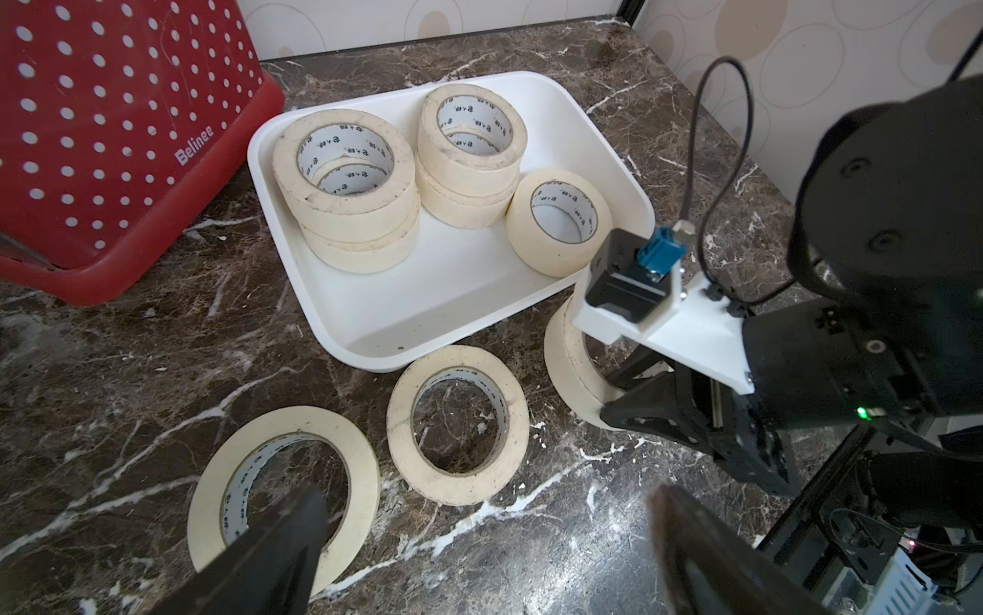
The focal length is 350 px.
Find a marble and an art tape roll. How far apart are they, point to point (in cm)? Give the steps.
Marble: at (131, 381), depth ≈ 27.0 cm
Art tape roll: at (469, 364), depth ≈ 29.6 cm
Offset across the image ≈ 26.5 cm
Depth offset = 29.6 - 27.0 = 2.6 cm
Straight-line distance = sqrt(offset across the image^2 + depth offset^2) = sqrt(26.5^2 + 2.6^2) = 26.6 cm
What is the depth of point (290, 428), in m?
0.249
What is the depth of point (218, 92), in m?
0.306
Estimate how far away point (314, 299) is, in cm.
26.6
